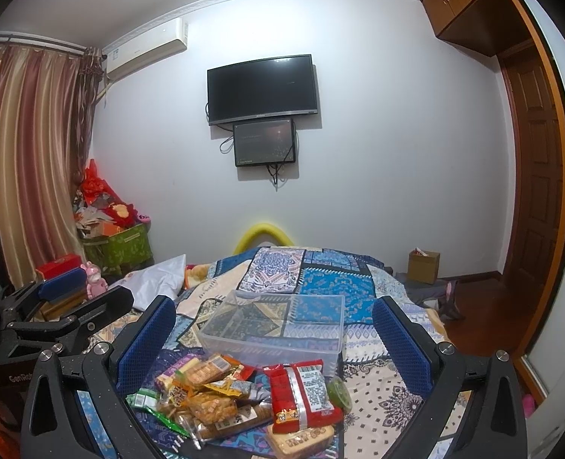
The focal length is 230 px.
Q1. Compute the norm of the vector from the surface at column 334, row 143 to the surface at column 377, row 213. Answer in centimeters.
A1. 54 centimetres

Q2. Estimate the true distance between the surface at column 317, row 365 and the glossy red packet at column 303, row 395. Answer in centimeters.
A2. 6 centimetres

Q3. the depth at the glossy red packet at column 303, row 395? Answer in centimeters.
A3. 24 centimetres

Q4. Farther one, the surface at column 317, row 365 or the surface at column 377, row 213?
A4. the surface at column 377, row 213

Q5. Guess how far the surface at column 265, row 331 is from the lens. Answer in centimeters.
A5. 47 centimetres

Q6. camera distance: the surface at column 202, row 116 less than the surface at column 331, row 53? Write 1 for yes and 0 for no.
A6. 0

Q7. I need to know if the surface at column 334, row 143 is closer than 60 centimetres to the camera. Write 1 for yes and 0 for no.
A7. 0

